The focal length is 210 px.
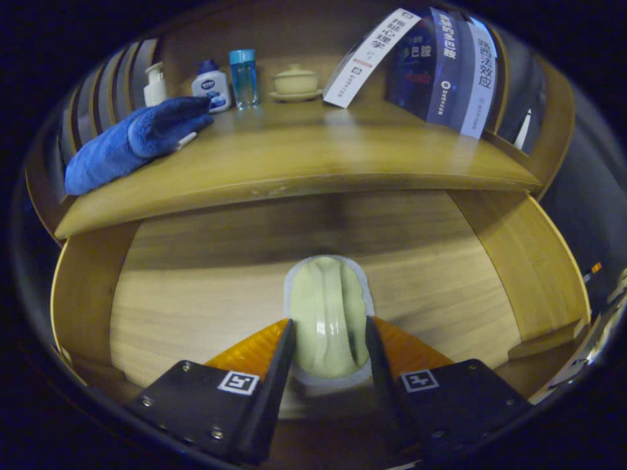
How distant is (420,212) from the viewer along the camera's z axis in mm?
249

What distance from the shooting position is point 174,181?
124 mm

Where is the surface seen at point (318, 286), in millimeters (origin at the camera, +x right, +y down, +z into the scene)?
(3, 42, 149)

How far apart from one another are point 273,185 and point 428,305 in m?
0.17

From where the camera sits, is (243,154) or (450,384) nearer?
(450,384)

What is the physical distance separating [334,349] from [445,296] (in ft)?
0.42

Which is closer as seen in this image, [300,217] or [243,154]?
[243,154]

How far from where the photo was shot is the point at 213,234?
243 mm

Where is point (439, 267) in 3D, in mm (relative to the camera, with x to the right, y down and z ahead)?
(131, 38, 193)

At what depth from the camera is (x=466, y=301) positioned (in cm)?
16.4

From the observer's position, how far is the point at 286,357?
0.340 feet

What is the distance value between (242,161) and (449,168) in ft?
0.47

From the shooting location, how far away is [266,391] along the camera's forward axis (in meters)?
0.06

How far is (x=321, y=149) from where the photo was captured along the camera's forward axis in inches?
5.34

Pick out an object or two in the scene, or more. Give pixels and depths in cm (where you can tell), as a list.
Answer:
- folded blue towel (131, 140)
- pale green pouch (327, 314): 13.2 cm
- pump bottle (155, 83)
- countertop (300, 162): 12.3 cm
- blue tumbler (243, 76)
- drawer (184, 294): 18.5 cm

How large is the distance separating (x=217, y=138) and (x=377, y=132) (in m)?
0.15

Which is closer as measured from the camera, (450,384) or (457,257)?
(450,384)

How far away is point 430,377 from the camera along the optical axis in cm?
5.5
